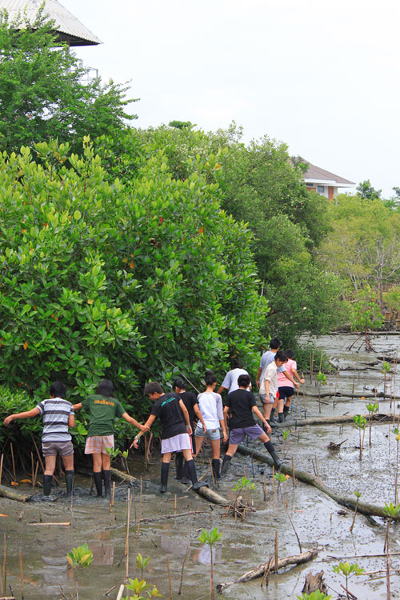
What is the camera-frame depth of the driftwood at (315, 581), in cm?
1156.2
